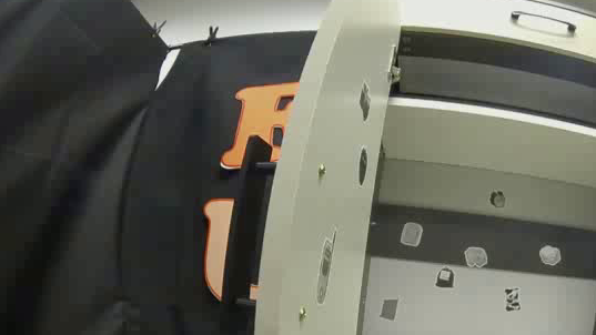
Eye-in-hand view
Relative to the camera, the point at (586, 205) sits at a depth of 59.6 cm.
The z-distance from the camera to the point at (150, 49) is 123.5 cm.
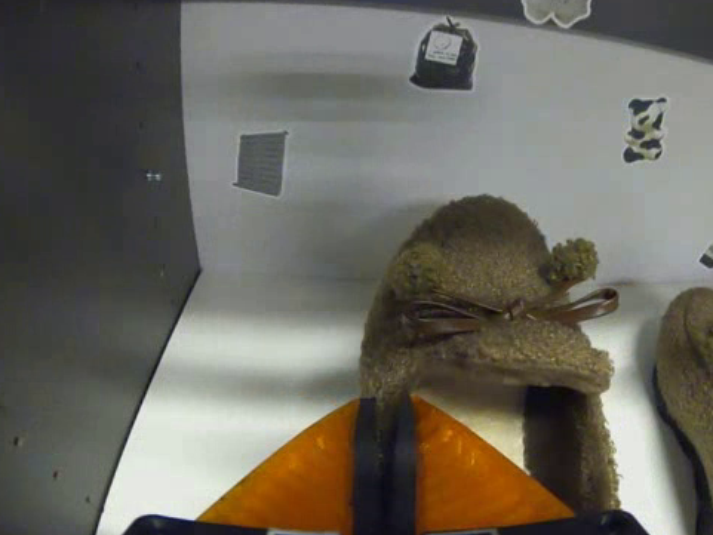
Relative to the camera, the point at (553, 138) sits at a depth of 27.2 cm.
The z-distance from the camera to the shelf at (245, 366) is 28.2 cm.
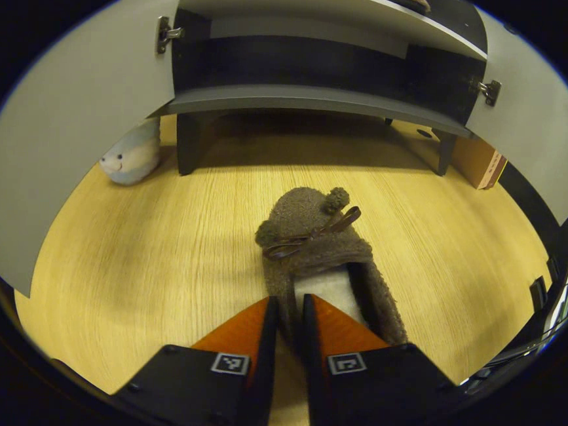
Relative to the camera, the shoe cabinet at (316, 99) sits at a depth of 20.9 cm.
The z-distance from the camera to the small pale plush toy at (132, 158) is 25.2 cm.
